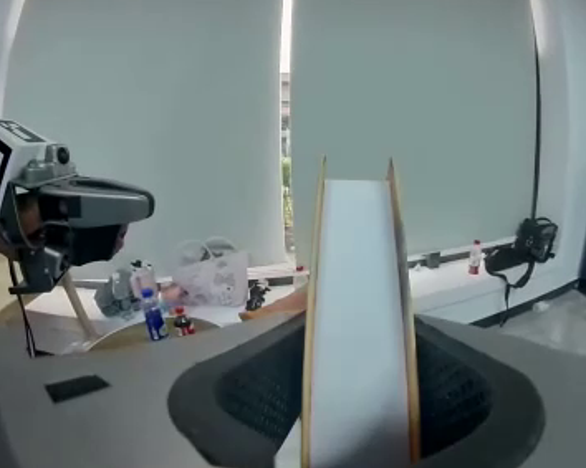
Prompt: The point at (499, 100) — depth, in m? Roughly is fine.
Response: 1.04 m.

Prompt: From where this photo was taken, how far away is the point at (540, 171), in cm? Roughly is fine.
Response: 116 cm.

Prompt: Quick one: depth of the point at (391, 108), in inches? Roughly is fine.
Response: 42 in.

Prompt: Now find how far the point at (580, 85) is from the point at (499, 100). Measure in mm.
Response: 691 mm.

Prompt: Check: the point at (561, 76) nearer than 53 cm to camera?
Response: No.

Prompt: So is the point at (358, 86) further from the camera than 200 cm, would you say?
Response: No.

